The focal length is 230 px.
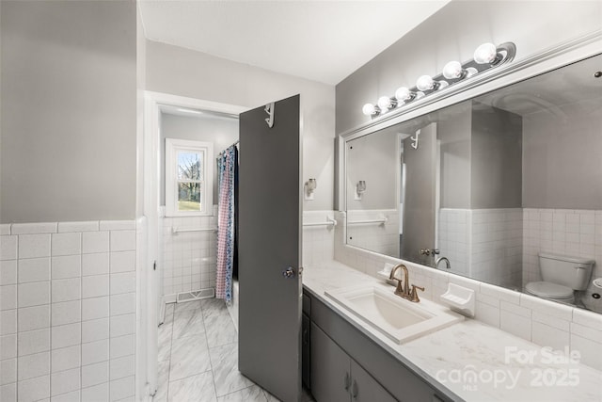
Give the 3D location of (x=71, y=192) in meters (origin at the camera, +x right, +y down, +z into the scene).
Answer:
(-1.18, -0.04, 1.18)

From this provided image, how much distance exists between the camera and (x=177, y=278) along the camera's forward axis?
2975 mm

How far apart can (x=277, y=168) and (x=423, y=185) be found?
97 cm

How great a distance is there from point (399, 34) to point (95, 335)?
2.58 metres

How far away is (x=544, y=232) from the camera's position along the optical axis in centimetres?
98

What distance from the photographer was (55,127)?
1.16 meters

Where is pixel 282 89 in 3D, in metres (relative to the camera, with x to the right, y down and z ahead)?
(-0.17, -1.01, 2.10)

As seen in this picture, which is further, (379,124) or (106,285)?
(379,124)

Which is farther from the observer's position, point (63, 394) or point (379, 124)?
point (379, 124)

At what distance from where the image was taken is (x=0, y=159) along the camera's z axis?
1082 millimetres

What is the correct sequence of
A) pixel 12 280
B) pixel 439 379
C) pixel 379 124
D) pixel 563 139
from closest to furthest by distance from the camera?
pixel 439 379, pixel 563 139, pixel 12 280, pixel 379 124

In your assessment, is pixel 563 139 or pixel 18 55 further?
pixel 18 55

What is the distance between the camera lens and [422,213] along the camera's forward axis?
1531 mm

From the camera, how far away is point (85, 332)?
3.96 ft

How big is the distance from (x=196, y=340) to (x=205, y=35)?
257 cm

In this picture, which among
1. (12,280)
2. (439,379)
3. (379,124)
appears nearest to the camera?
(439,379)

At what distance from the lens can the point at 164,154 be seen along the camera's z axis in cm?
299

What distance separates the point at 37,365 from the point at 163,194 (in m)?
2.11

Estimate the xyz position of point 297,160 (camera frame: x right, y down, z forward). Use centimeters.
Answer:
(-2, -25, 141)

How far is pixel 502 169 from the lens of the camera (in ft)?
3.67

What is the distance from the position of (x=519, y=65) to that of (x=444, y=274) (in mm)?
1064

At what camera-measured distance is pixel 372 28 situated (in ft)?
5.07

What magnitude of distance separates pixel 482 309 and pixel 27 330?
2.21 metres
